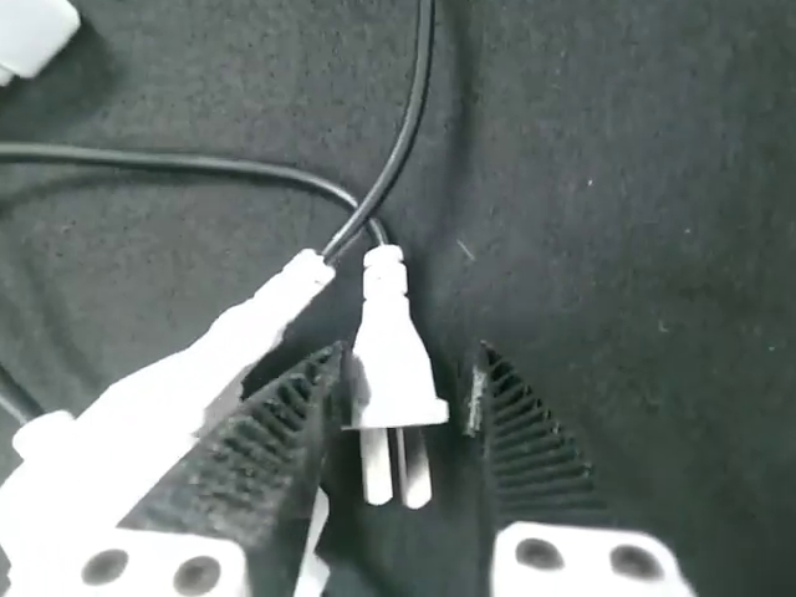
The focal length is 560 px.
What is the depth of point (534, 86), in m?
0.14
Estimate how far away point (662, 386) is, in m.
0.13
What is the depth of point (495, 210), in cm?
13.6
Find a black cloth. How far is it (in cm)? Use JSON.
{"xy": [590, 214], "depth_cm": 13.4}
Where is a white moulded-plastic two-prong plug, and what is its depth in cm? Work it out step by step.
Pixel: (396, 398)
Edges: (352, 376), (432, 376)
Size in the image = 432 − 352 = 80 px
Physical size ≈ 1.7 cm
Distance = focal length × physical size ÷ size in the image = 560 × 1.7 ÷ 80 = 11.9 cm
